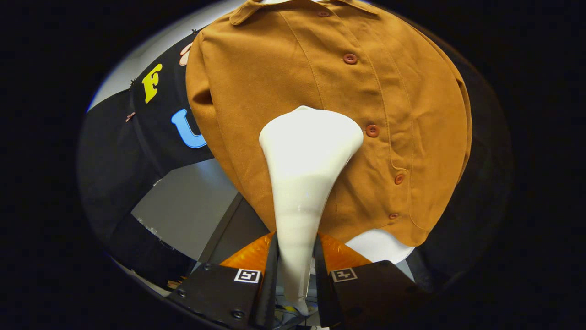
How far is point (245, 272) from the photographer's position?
6.2 centimetres

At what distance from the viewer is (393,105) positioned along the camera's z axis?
126 mm

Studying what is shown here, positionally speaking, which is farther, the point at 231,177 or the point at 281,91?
the point at 231,177

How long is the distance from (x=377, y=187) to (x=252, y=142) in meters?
0.178

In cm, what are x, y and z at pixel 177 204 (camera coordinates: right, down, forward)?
(-25.7, 8.3, 24.2)

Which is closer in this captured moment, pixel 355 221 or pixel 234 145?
pixel 234 145

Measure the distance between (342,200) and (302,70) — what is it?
0.199 m

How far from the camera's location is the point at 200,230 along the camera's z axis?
0.159 m

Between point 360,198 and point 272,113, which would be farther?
point 360,198

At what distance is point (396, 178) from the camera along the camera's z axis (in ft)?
0.554

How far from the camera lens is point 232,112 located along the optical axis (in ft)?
0.526

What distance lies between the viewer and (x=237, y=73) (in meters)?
0.134

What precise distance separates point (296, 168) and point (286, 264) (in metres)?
0.099

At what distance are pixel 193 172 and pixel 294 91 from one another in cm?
41.7

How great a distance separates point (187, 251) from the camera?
0.122 m

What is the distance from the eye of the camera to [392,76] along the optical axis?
0.106 m

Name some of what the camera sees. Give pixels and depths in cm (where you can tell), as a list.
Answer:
- brown shirt [284, 68]: 12.8 cm
- white garment steamer [304, 174]: 13.0 cm
- white form [380, 245]

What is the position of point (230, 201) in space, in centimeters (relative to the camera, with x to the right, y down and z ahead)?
(-10.0, 5.3, 20.7)
